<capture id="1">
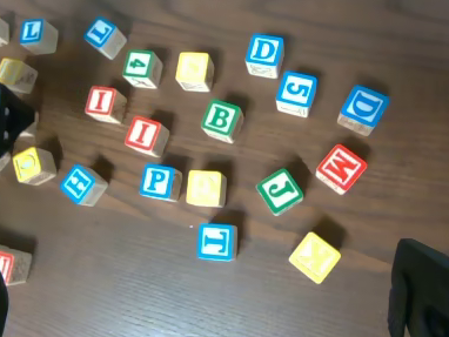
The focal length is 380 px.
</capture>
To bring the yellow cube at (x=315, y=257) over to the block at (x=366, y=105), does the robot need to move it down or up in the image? up
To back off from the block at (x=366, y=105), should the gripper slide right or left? left
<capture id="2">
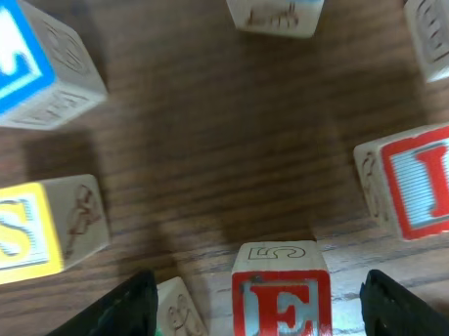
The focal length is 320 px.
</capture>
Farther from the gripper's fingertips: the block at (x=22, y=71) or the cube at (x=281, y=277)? block
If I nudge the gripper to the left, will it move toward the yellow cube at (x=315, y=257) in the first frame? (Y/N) N
